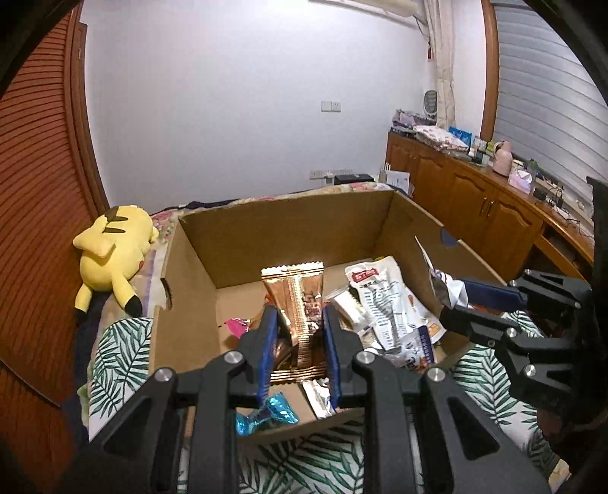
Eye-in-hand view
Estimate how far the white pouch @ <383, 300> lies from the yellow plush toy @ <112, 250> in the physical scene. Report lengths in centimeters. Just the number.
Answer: 79.4
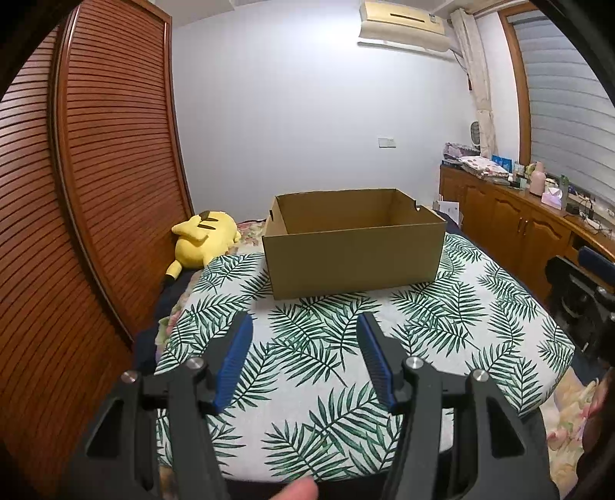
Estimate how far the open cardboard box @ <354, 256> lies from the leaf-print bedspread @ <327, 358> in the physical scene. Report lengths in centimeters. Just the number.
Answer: 16.3
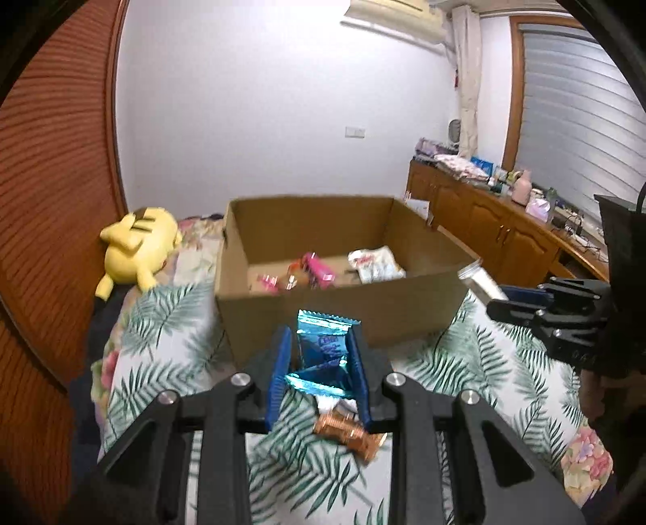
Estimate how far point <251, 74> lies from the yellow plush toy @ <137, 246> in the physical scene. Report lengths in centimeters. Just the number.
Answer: 152.9
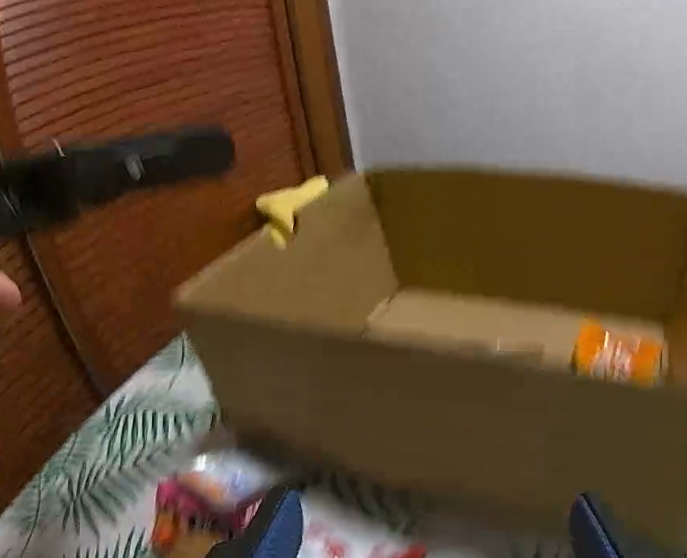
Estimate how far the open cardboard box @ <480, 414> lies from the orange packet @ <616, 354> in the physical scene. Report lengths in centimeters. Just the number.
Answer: 18.5
